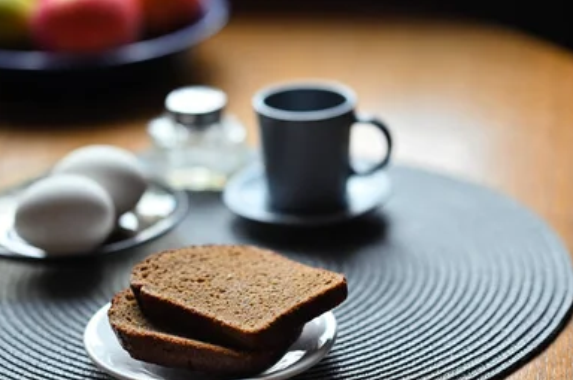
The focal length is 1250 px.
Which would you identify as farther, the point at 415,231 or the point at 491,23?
the point at 491,23

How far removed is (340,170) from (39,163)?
0.33 m

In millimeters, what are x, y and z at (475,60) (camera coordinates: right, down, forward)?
(227, -156, 1506)

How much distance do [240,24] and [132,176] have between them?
2.09ft

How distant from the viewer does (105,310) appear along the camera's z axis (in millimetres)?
887

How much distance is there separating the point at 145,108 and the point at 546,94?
0.45m

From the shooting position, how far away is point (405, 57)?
152 centimetres

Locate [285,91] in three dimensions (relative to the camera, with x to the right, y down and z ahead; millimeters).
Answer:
(-1, -86, 1100)

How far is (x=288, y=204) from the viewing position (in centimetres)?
107

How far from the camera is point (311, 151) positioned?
1052 millimetres

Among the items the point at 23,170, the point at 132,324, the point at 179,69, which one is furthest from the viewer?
the point at 179,69

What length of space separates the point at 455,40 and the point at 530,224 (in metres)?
0.55

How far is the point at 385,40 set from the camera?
1.57m

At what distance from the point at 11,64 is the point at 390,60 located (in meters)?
0.45

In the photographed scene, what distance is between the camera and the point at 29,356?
87cm

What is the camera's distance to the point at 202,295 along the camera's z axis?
2.78ft

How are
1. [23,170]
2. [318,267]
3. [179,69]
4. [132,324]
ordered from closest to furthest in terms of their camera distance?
1. [132,324]
2. [318,267]
3. [23,170]
4. [179,69]

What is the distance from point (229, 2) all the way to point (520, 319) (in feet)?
3.07

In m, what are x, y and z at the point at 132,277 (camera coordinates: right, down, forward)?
(-0.11, 0.06, 0.88)

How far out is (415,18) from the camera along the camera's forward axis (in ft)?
5.41

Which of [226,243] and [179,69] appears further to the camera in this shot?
[179,69]

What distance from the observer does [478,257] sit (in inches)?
39.7

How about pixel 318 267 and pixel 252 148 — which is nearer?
pixel 318 267
